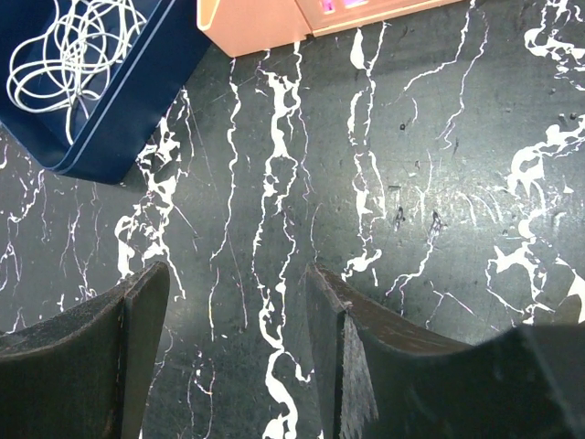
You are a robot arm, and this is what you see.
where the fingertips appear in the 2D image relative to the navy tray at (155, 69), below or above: below
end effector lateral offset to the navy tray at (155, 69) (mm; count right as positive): -62
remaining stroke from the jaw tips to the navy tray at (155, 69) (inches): 7
